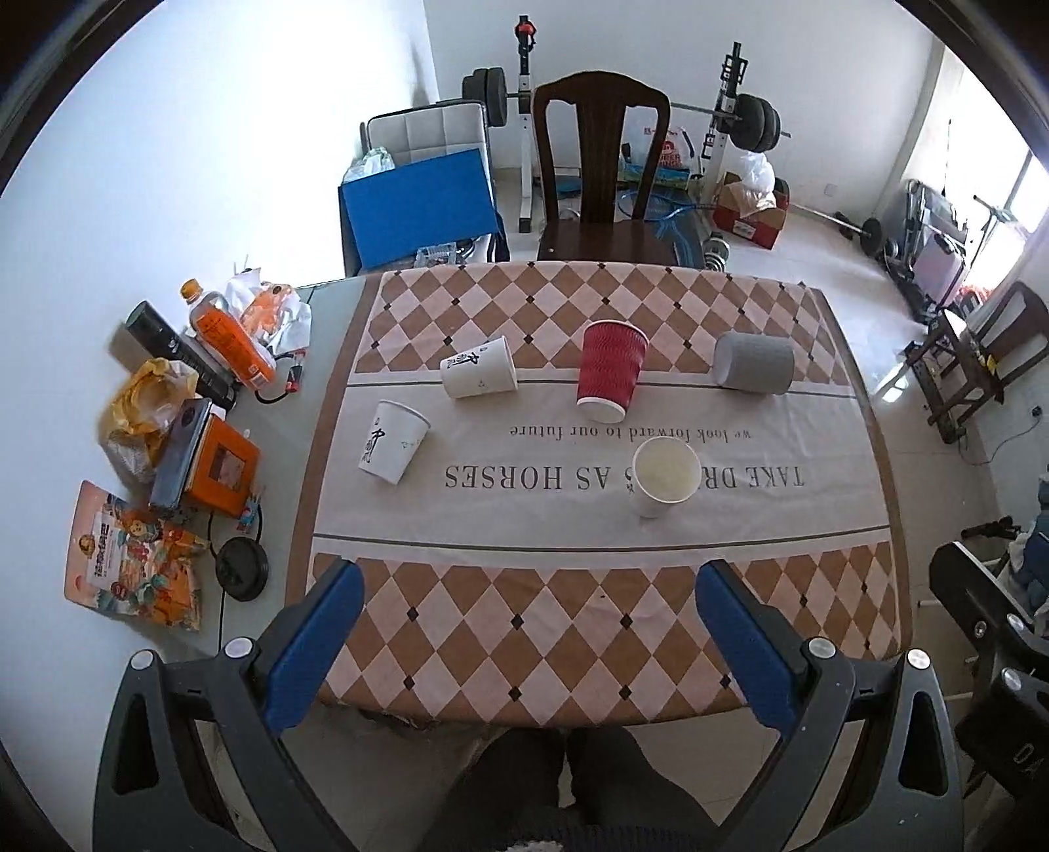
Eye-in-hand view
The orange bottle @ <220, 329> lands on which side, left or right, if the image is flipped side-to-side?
right
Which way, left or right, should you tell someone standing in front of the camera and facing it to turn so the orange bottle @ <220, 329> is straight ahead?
right
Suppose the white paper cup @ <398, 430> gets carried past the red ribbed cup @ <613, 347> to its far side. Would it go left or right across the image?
right
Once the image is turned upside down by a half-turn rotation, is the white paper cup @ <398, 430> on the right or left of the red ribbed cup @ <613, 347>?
right
